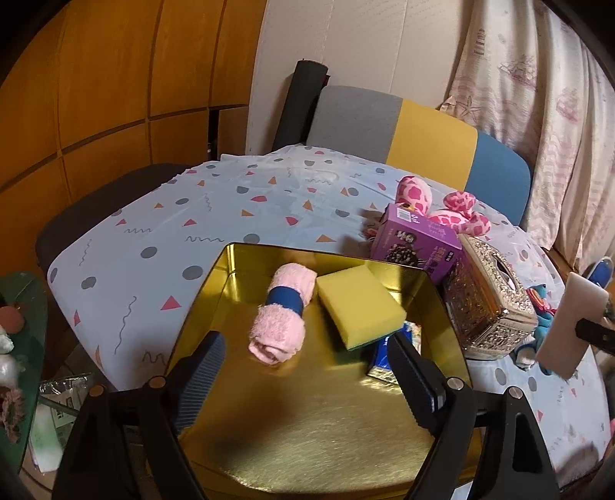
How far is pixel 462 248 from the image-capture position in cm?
29.4

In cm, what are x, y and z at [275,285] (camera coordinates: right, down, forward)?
(-3.4, 1.9, 26.4)

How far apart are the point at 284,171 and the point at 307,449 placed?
62.8cm

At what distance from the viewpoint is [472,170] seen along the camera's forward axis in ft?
2.59

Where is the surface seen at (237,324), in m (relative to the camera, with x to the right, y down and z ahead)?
(-0.079, 0.065, 0.261)

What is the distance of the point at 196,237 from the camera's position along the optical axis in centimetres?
37.6

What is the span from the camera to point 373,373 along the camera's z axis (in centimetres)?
22.5

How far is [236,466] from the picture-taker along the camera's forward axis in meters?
0.14

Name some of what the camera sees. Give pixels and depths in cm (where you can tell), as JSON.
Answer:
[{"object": "yellow sponge", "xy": [358, 304], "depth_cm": 25.1}, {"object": "blue band", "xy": [286, 299]}, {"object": "chair", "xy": [415, 131], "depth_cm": 81.8}, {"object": "gold tray", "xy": [308, 435], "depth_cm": 17.8}, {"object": "blue packet", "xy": [384, 356]}]

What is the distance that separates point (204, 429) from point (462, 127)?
1.26 meters

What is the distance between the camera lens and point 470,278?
26.4 cm

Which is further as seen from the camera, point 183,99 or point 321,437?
point 183,99

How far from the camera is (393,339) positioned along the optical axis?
0.357 ft

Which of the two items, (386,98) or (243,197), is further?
(386,98)

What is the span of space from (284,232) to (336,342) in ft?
0.73

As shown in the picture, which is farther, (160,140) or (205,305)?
(160,140)

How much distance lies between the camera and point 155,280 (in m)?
0.29

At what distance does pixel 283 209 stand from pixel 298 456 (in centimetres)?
42.4
